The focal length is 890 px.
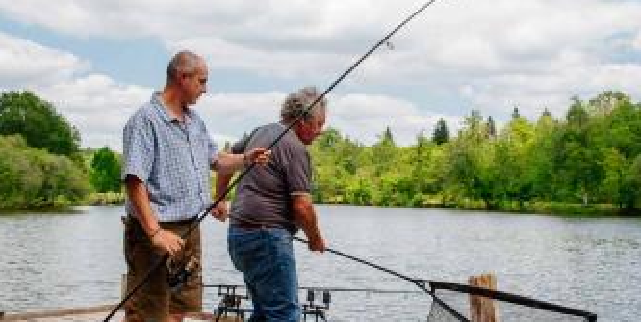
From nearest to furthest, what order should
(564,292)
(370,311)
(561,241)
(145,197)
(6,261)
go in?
(145,197) → (370,311) → (564,292) → (6,261) → (561,241)

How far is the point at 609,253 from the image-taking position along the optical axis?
38.6 m

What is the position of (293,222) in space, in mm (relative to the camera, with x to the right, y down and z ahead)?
(-184, 427, 6167)

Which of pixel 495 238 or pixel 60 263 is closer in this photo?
pixel 60 263

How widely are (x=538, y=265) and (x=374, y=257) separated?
7915 millimetres

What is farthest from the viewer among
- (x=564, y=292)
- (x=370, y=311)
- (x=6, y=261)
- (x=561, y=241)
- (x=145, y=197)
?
(x=561, y=241)

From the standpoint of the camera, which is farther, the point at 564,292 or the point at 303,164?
the point at 564,292

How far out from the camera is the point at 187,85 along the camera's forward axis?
18.3 feet

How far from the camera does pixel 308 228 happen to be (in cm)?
602

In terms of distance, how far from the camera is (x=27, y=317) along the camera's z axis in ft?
34.7

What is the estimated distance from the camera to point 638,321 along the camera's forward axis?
61.5ft

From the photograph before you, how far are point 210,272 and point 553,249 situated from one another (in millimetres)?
18406

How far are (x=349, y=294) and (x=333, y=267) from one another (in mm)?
11789

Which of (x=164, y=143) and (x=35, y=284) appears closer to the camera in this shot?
(x=164, y=143)

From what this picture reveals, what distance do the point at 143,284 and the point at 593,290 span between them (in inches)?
850

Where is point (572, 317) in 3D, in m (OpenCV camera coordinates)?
(1.87, 1.16, 6.48)

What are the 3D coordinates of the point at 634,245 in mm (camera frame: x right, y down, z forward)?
(15561, 4197, 43252)

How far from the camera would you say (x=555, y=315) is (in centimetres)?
659

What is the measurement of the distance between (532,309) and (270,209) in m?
2.31

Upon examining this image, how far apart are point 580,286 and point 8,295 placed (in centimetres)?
1602

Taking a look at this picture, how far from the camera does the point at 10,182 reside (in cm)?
8107

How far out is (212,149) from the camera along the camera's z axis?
19.9 ft

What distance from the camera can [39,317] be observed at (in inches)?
420
